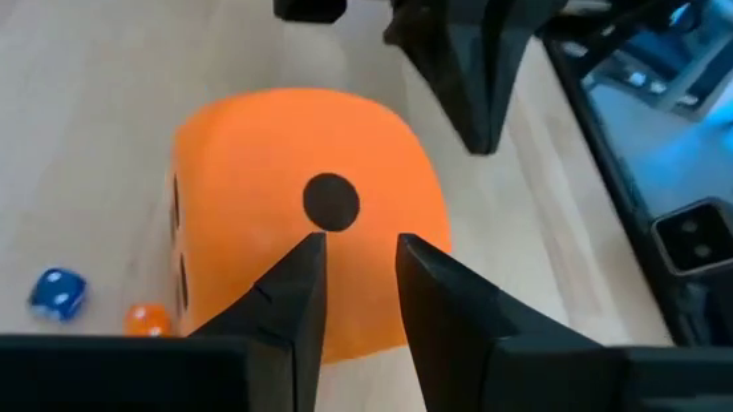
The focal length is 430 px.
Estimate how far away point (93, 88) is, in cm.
23.2
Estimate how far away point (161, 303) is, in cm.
18.8
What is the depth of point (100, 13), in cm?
25.8
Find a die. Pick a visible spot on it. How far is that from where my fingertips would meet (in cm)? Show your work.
Where the fingertips would meet: at (357, 251), depth ≈ 11.0 cm
Die: at (57, 297), depth ≈ 16.1 cm
Ahead = object depth − fingertip depth = 16.1 − 11.0 = 5.1 cm
Right of the fingertips ≈ -10.8 cm
Down from the fingertips ≈ 2.7 cm
Total distance = √(ahead² + right² + down²) = √(5.1² + (-10.8)² + 2.7²) = 12.2 cm
